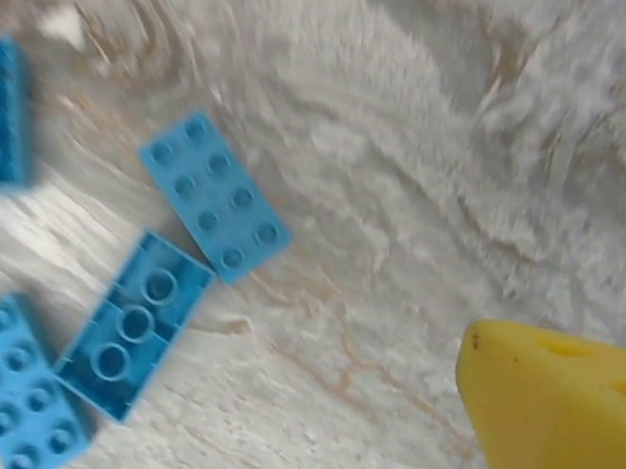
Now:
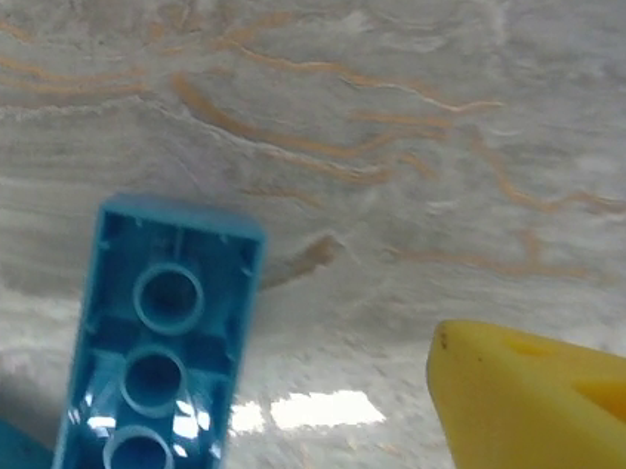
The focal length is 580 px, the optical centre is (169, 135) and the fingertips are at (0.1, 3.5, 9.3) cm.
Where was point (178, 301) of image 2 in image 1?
[161, 294]
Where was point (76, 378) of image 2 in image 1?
[95, 311]
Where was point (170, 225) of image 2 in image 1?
[176, 252]
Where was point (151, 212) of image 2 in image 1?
[169, 245]
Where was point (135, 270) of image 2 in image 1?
[149, 265]
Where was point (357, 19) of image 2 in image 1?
[311, 222]
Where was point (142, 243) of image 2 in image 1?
[158, 254]
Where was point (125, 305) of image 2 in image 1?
[136, 281]
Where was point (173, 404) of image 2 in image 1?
[138, 343]
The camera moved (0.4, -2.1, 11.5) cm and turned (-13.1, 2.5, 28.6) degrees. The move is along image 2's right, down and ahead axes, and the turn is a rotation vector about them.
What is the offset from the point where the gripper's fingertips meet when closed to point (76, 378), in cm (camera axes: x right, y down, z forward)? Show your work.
Match in image 1: (95, 311)
Lens distortion: small
With the camera's turn undone = (95, 311) rotated by (13.1, -2.5, -28.6) degrees = (132, 198)
Parallax in y = 198 - 378 = -180 px
Pixels from centre = 198 - 135 = 63 px
Depth = (focal length × move down - pixels from centre × move ahead) / parallax = (580 × (-2.1) - 63 × 11.5) / (-180) = (-1218 - 724.5) / (-180) = -1942.5 / (-180) = 10.8 cm
Right of the camera = (x - centre x) × depth / focal length = (76 - 169) × 10.8 / 580 = -1.7 cm
Down from the camera = (y - centre y) × depth / focal length = (378 - 135) × 10.8 / 580 = 4.5 cm
Offset = (right, down, depth) - fingertips = (-1.7, 4.5, 10.8) - (0.1, 3.5, 9.3) = (-1.8, 1.0, 1.5) cm
Would closing now pinch that exact spot? maybe
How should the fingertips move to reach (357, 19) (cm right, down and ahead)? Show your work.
Match in image 1: (311, 222)
Lens distortion: small
With the camera's turn undone = (311, 222) rotated by (13.1, -2.5, -28.6) degrees = (278, 22)
Parallax in x = 278 - 357 = -79 px
Pixels from centre = 278 - 169 = 109 px
Depth = (focal length × move right - pixels from centre × move ahead) / parallax = (580 × 0.4 - 109 × 11.5) / (-79) = (232 - 1253.5) / (-79) = -1021.5 / (-79) = 12.9 cm
Right of the camera = (x - centre x) × depth / focal length = (357 - 169) × 12.9 / 580 = 4.2 cm
Down from the camera = (y - centre y) × depth / focal length = (19 - 135) × 12.9 / 580 = -2.6 cm
Offset = (right, down, depth) - fingertips = (4.2, -2.6, 12.9) - (0.1, 3.5, 9.3) = (4.1, -6.1, 3.6) cm
Would closing now pinch that exact spot? no
